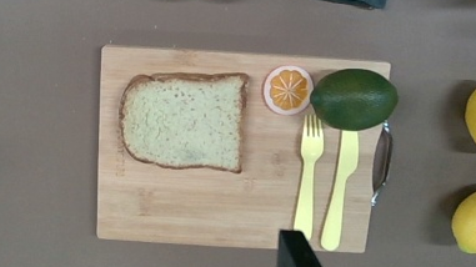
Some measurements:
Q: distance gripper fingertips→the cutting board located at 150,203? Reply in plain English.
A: Measured at the fingertips, my distance to the cutting board located at 150,203 is 0.433 m.
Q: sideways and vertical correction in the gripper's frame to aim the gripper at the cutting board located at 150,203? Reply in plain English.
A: The alignment correction needed for the cutting board located at 150,203 in the gripper's frame is 0.011 m to the left and 0.155 m down.
